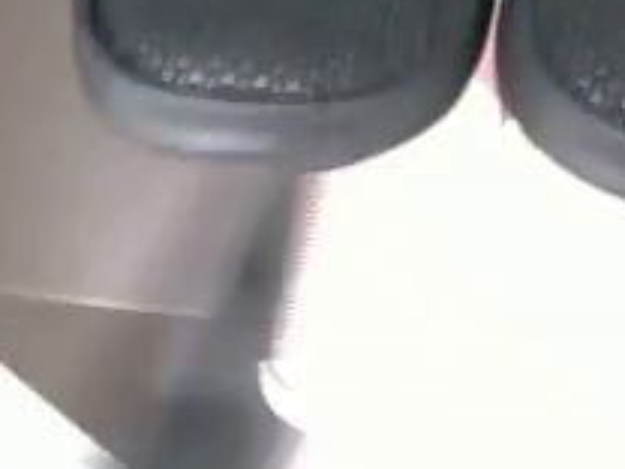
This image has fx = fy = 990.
Input: Give the depth of the spot at pixel x=103, y=28 relative to the camera.
Output: Roughly 17.5 centimeters.
Input: What's the depth of the spot at pixel x=103, y=263 in this frame?
Output: Roughly 42.3 centimeters.
Input: how far apart the spot at pixel x=241, y=139 and the spot at pixel x=289, y=73
Output: Roughly 1.4 centimeters.
